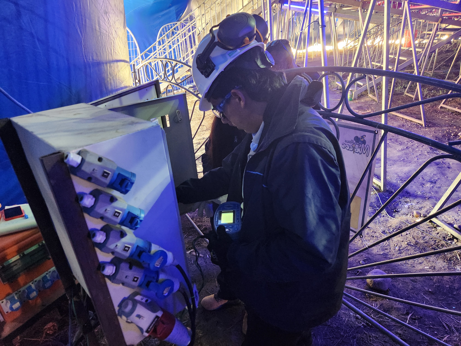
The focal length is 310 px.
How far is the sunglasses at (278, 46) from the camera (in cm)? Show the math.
Endpoints: (266, 46), (290, 46)
True span ≈ 13.9 cm
Span in pixels = 290 - 266 = 24 px
Depth = focal length × true span / span in pixels = 310 × 13.9 / 24 = 179.5 cm
